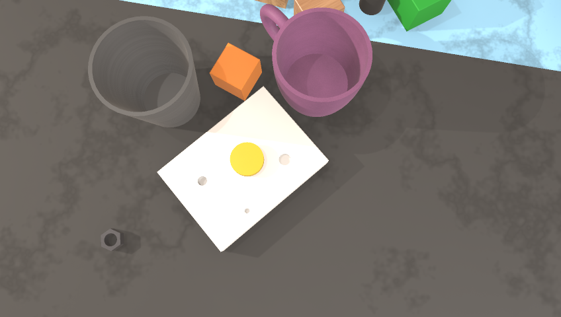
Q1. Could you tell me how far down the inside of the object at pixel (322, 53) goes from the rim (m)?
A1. 0.063

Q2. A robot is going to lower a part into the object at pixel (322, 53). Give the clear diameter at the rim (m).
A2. 0.068

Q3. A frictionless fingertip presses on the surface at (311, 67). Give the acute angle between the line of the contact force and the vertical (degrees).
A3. 0

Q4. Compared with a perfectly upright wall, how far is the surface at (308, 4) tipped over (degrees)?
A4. 90

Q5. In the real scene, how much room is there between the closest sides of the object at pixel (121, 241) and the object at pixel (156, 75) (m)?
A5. 0.094

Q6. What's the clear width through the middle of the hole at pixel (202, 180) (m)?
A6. 0.008

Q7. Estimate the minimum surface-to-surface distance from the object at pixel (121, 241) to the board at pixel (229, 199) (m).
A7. 0.056

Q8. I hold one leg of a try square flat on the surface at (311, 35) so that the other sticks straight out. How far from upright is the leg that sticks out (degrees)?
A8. 84

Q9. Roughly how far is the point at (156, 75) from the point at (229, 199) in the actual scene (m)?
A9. 0.130

